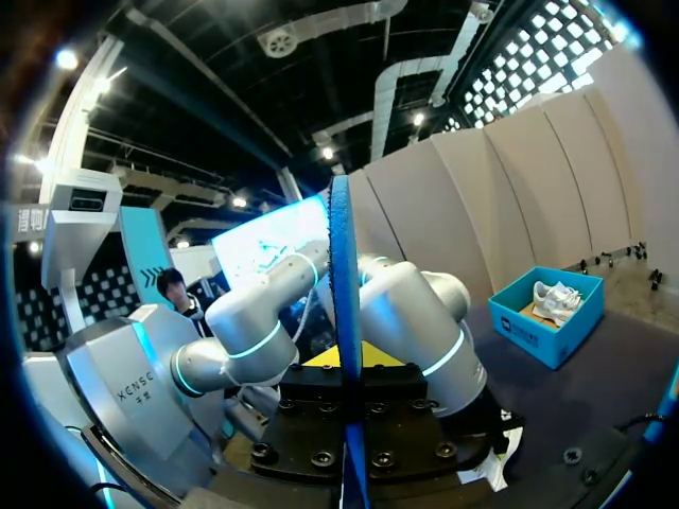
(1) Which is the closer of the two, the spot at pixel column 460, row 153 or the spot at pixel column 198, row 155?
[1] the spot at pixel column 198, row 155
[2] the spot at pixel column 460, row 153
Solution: 2
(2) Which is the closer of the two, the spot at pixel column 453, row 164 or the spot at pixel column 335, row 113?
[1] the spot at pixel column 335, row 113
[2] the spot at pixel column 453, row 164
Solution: 2
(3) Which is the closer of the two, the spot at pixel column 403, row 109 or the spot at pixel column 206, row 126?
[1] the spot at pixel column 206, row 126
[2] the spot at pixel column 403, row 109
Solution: 1
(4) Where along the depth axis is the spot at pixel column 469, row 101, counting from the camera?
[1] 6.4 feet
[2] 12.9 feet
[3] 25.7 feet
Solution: 2
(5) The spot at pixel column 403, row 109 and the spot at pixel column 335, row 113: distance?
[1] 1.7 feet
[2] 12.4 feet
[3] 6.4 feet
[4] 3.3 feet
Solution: 3
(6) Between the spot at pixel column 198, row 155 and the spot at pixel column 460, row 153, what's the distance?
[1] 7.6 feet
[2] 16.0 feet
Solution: 2
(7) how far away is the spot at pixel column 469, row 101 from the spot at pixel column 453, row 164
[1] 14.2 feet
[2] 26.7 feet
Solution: 1
